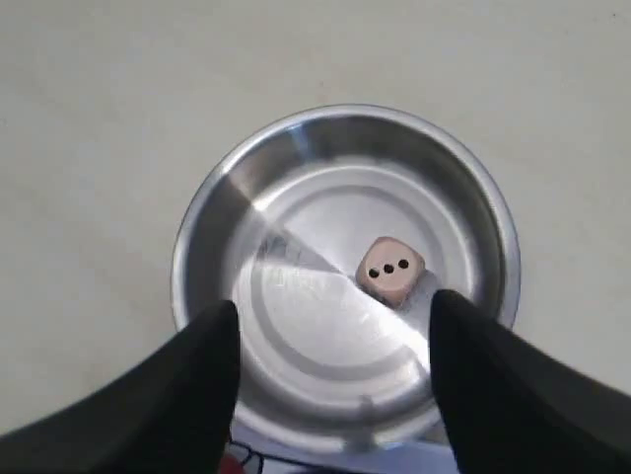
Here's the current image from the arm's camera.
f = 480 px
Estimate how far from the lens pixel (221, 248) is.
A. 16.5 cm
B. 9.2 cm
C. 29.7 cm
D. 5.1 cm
C
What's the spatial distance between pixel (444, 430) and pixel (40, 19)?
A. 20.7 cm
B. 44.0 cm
B
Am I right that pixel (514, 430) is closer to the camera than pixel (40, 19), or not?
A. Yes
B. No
A
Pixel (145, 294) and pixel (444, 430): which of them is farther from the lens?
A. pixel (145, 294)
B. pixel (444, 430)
A
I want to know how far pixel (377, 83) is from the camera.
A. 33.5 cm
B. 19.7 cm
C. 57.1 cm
A
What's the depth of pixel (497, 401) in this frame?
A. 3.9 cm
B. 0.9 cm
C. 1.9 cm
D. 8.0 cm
D
